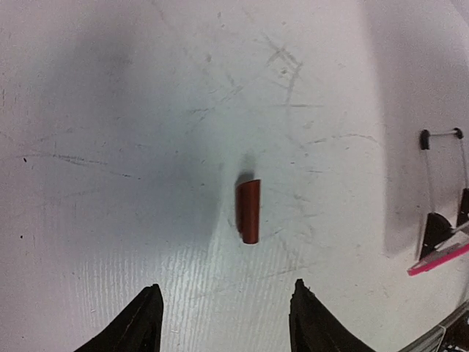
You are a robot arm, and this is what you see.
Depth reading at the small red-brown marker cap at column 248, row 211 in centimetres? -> 16
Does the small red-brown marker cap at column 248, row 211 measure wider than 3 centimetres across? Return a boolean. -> false
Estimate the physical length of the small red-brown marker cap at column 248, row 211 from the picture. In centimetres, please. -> 5
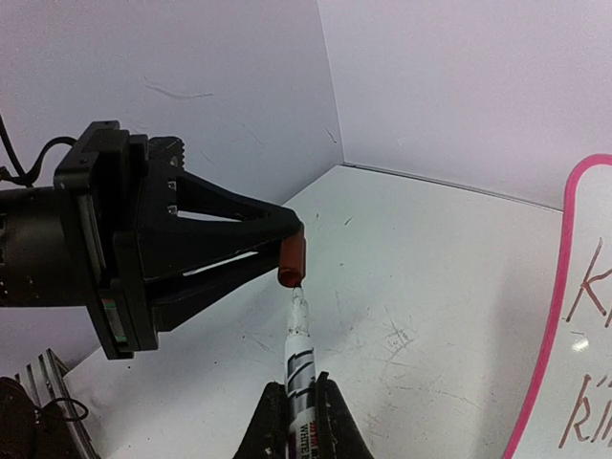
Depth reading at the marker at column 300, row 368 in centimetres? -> 9
